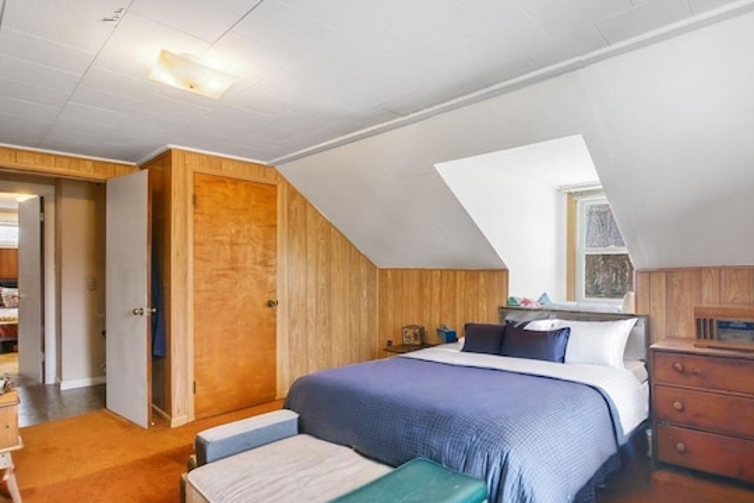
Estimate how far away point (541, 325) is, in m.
3.33
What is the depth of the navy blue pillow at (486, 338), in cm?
336.3
